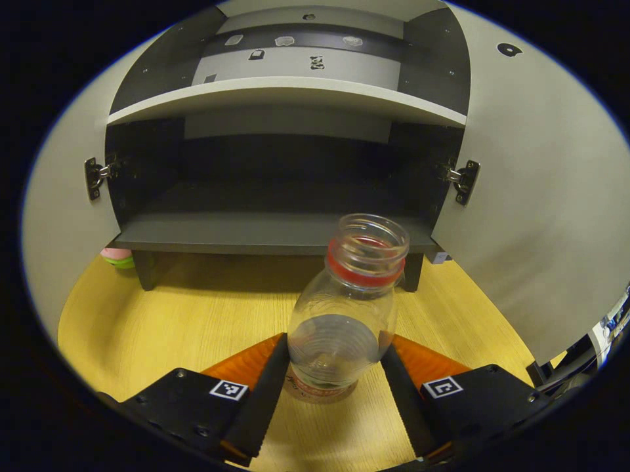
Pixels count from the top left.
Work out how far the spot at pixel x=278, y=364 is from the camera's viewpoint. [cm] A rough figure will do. 10 cm
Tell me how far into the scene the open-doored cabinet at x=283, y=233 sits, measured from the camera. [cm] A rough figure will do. 25 cm
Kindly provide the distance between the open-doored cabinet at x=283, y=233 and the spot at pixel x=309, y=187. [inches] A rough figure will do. 7 in
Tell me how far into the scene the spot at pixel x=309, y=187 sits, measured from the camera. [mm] 395 mm
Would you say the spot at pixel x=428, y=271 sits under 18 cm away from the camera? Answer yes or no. no
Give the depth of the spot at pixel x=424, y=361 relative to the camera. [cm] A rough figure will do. 9 cm
